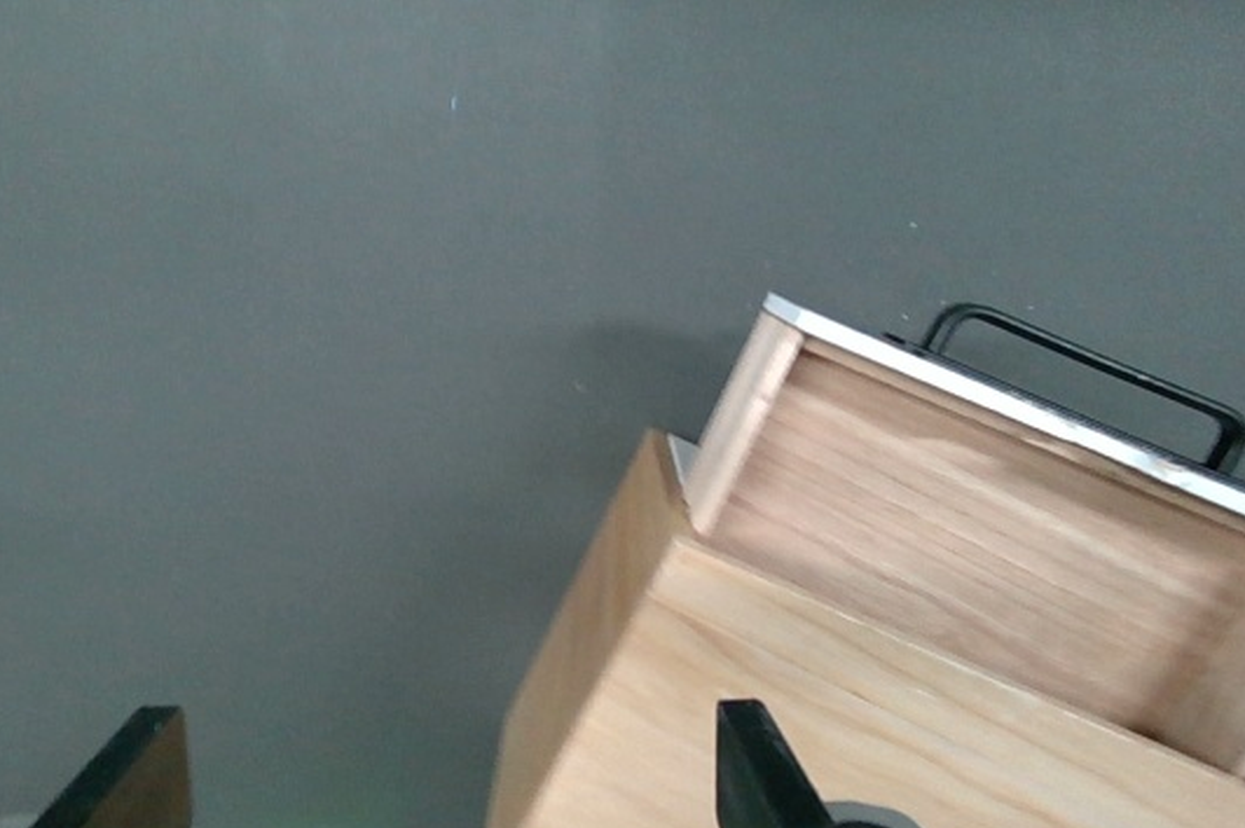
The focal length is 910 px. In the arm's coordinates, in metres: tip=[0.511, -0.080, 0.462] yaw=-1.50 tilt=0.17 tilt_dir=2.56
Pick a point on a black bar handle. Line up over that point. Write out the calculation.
Black bar handle: at (1084, 356)
Where the gripper would land: (568, 357)
Gap right in the image ≈ 0.258 m
Gap up in the image ≈ 0.023 m
Image right, in the arm's axes = (cos(yaw), sin(yaw)) = (cos(-1.50), sin(-1.50)) = (0.071, -0.997)
Image up, in the arm's axes = (-sin(yaw), cos(yaw)) = (0.997, 0.071)
Move = gap right × image right + gap up × image up = 0.258 × (0.071, -0.997) + 0.023 × (0.997, 0.071) = (0.041, -0.256) m
Goal = tip + move = (0.511, -0.080) + (0.041, -0.256) = (0.552, -0.336) m
Length of the move = √(0.041² + (-0.256)²) = 0.259 m
Already lined up (within 0.02 m)? 0.259 ≥ 0.02, so no
